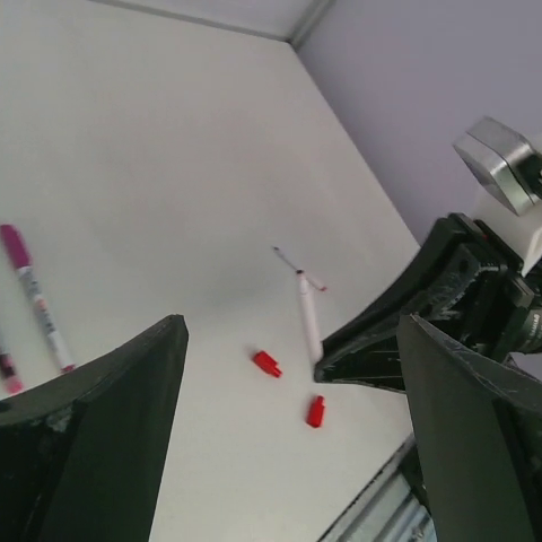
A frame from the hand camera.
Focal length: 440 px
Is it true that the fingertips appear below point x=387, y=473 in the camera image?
No.
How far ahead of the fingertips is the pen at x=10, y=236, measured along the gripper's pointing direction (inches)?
7.0 inches in the pointing direction.
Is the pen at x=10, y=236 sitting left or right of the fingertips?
It's left for the pen at x=10, y=236.
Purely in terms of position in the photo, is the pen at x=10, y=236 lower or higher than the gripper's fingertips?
In the photo, the pen at x=10, y=236 appears higher than the gripper's fingertips.
